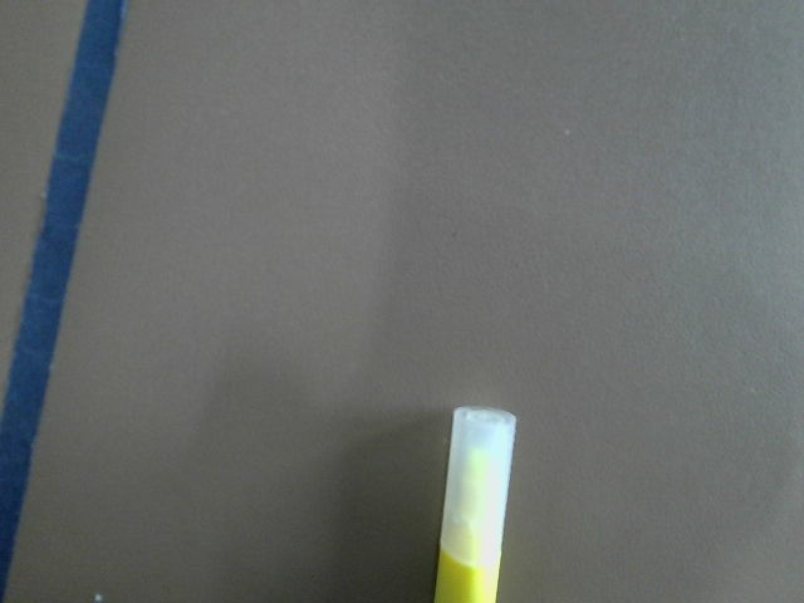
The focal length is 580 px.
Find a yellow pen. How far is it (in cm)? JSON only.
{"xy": [481, 446], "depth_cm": 14.2}
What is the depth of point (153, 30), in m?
0.140
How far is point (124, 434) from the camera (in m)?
0.149
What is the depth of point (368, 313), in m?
0.148
